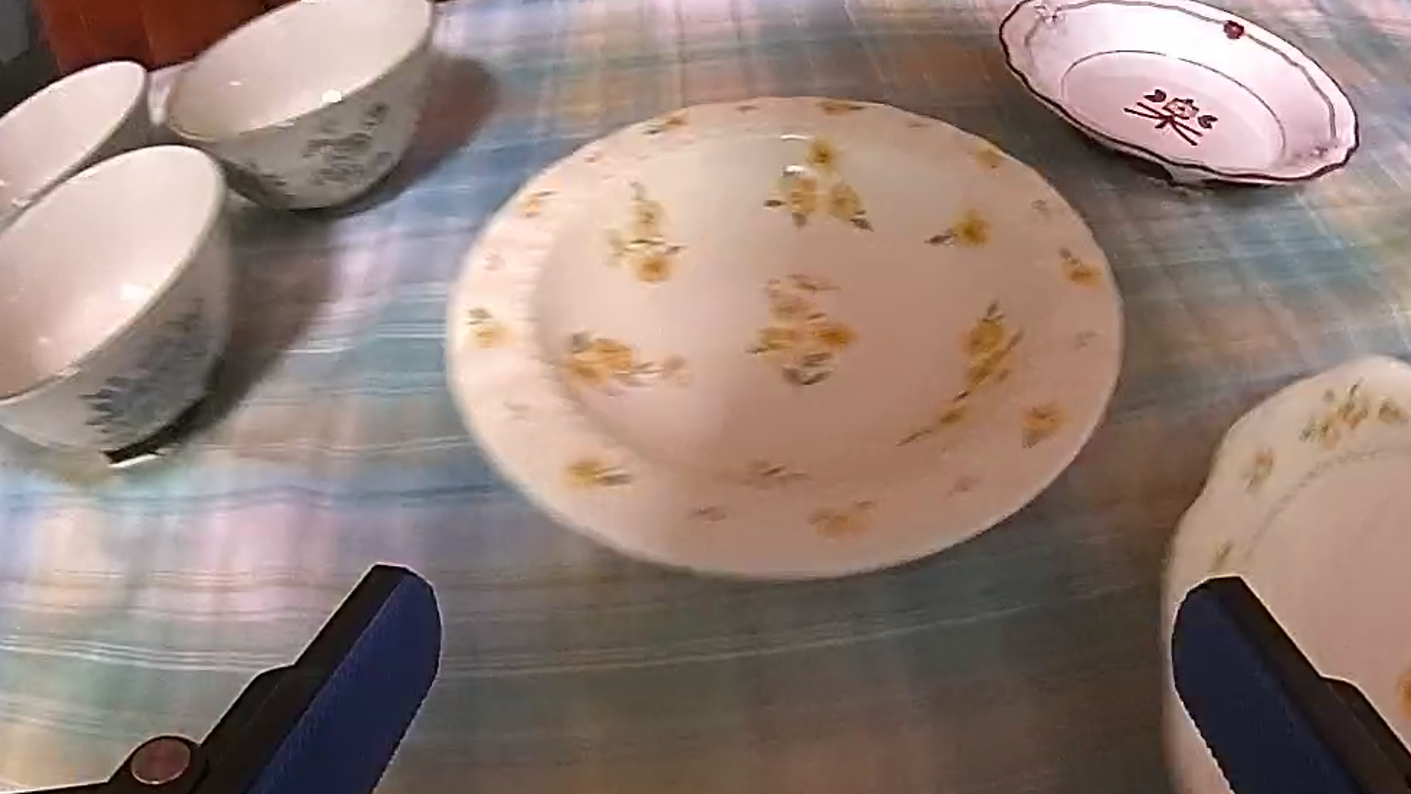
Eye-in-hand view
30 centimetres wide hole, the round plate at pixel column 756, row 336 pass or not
Yes.
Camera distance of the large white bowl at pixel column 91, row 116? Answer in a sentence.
Seen from the camera, the large white bowl at pixel column 91, row 116 lies at a depth of 32.5 centimetres.
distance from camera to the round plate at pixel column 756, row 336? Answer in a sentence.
The distance from the camera to the round plate at pixel column 756, row 336 is 28.9 centimetres.
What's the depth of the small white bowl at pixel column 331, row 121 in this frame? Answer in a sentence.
The small white bowl at pixel column 331, row 121 lies at roughly 28.7 centimetres from the camera.
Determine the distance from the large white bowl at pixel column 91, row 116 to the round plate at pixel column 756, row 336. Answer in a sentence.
The straight-line distance between the large white bowl at pixel column 91, row 116 and the round plate at pixel column 756, row 336 is 35.3 centimetres.
